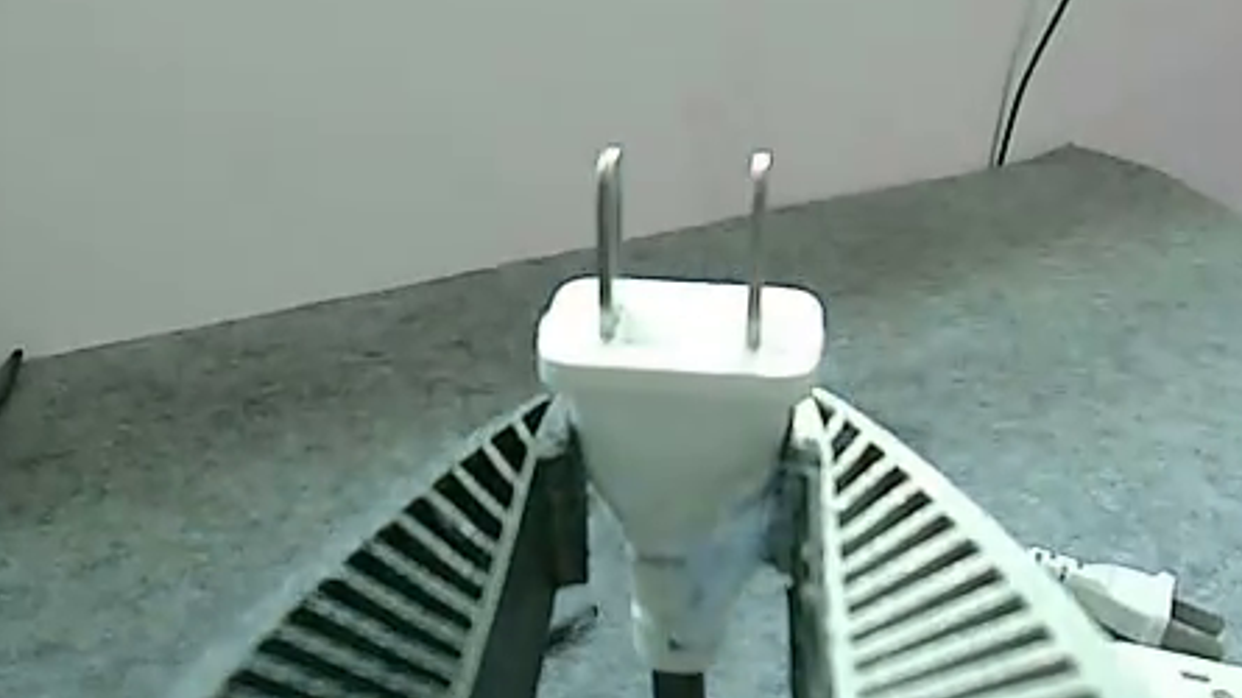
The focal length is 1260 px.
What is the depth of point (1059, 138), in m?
0.74
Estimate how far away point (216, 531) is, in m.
0.36
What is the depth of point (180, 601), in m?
0.33
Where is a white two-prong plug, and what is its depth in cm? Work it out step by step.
Location: (679, 378)
Edges: (541, 360), (786, 434)
Apparent span = √((786 - 541)² + (434 - 360)²) = 256 px
True span ≈ 2.5 cm
Depth = focal length × true span / apparent span = 1260 × 2.5 / 256 = 12.3 cm
